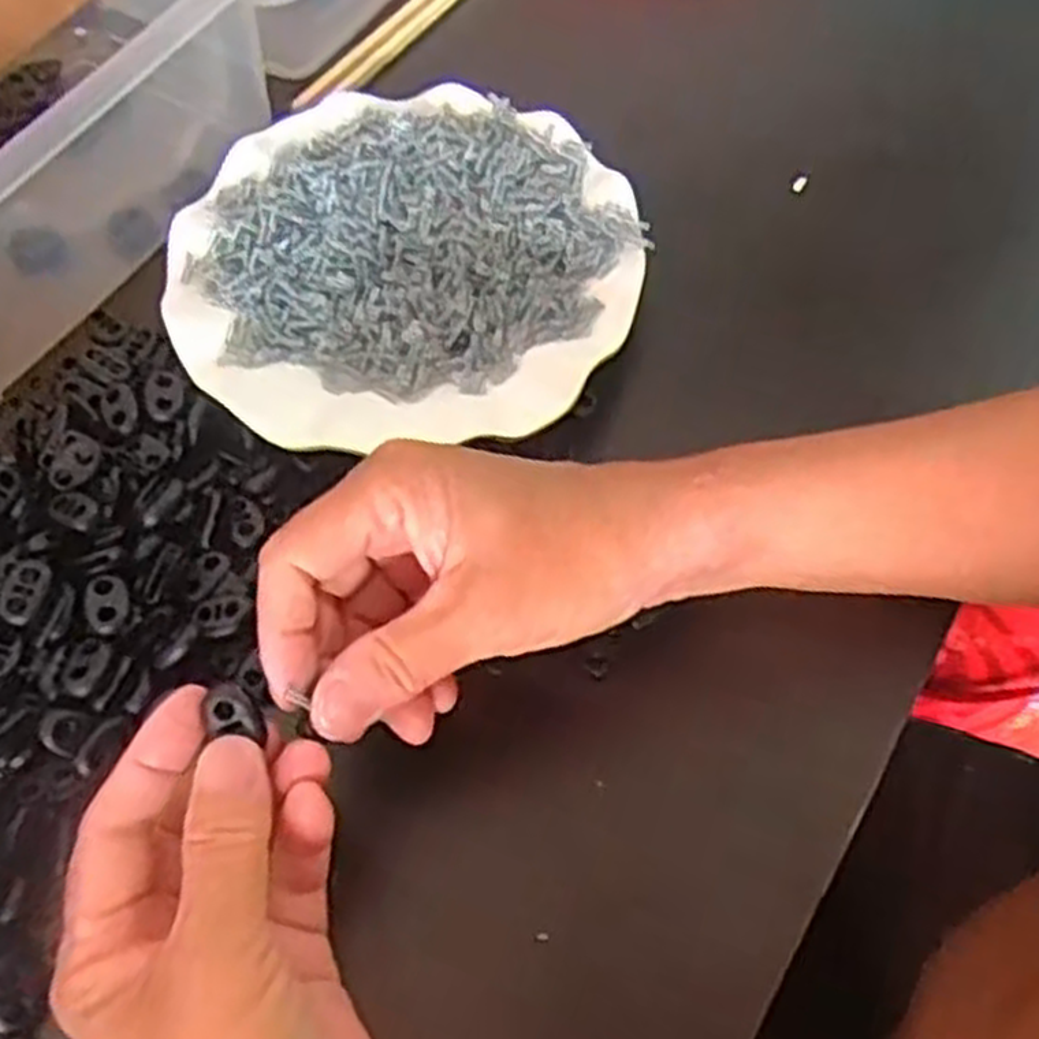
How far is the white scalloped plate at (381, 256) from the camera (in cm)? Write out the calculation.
Endpoints: (167, 265), (648, 265)
True size ≈ 19.1 cm
Size in the image = 648 - 167 = 481 px
Focal length ≈ 1080 px
Distance = focal length · true size / size in the image = 1080 · 19.1 / 481 = 42.9 cm
